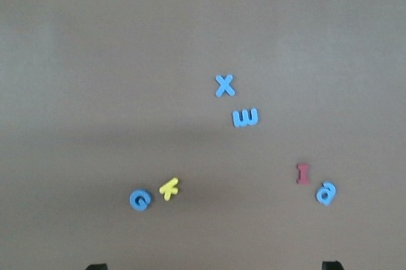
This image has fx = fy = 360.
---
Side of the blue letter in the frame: right.
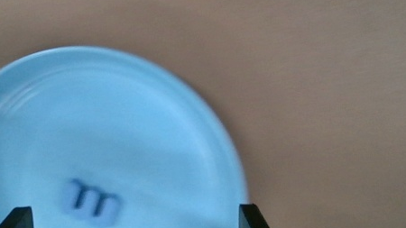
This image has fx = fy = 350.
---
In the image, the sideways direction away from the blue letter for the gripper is right.
